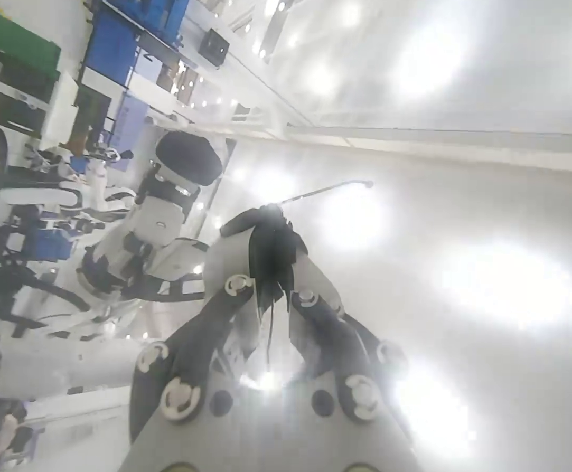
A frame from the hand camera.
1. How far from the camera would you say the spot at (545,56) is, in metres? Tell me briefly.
Estimated at 1.66 meters.
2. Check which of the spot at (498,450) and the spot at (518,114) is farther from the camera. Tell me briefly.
The spot at (518,114) is more distant.
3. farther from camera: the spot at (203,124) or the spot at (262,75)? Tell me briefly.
Farther: the spot at (203,124)
